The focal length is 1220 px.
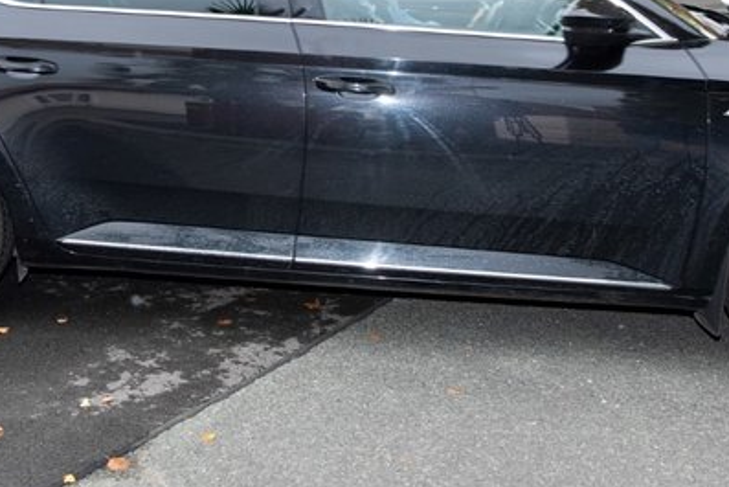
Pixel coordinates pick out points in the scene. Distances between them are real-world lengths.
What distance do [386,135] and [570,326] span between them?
1227 mm

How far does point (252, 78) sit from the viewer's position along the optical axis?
418cm

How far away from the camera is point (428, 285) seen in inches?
171

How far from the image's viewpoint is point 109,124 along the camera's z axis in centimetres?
423

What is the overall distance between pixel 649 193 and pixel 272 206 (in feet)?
4.17

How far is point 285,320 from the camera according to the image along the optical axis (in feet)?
15.8

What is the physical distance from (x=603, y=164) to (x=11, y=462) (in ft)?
7.01

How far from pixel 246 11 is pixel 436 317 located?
147cm

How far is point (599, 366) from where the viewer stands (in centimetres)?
452

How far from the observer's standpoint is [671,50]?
427cm

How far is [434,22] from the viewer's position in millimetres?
4292

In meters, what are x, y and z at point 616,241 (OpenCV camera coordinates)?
(0.84, -0.02, 4.30)

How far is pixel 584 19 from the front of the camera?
4.10m

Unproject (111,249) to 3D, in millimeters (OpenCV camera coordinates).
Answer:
(-911, 21, 4362)

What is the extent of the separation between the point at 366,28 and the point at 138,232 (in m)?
1.09

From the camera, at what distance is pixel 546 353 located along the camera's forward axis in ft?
15.1

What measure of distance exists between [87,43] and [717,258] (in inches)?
89.9

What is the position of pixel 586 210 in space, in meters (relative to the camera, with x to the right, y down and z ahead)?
(0.74, -0.12, 4.26)
